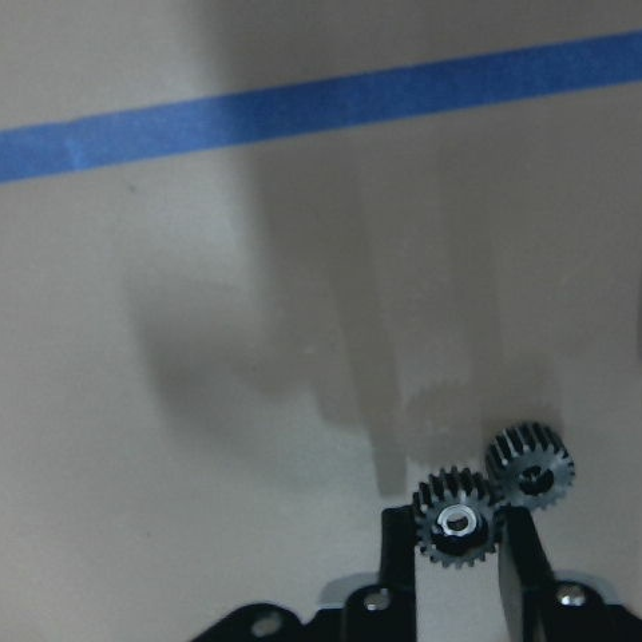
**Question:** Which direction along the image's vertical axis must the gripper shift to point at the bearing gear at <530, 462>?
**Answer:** Up.

